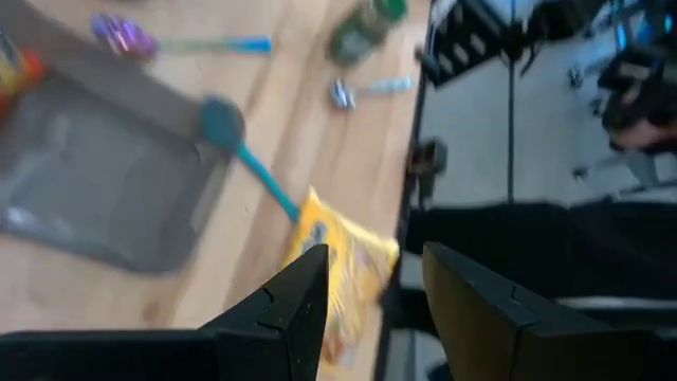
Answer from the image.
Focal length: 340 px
Q1. fingertips short of the yellow snack bag at (363, 253) after moving the gripper 100 mm forward? Write 1 for yes and 0 for no.
A1. 1

Q2. Straight-line distance from the fingertips of the gripper to the spice jar at (358, 36): greater than 200 mm? Write 1 for yes and 0 for no.
A2. 1

Q3. Vertically in the frame, which direction is the spice jar at (358, 36) from the yellow snack bag at (363, 253): down or up?
A3. up

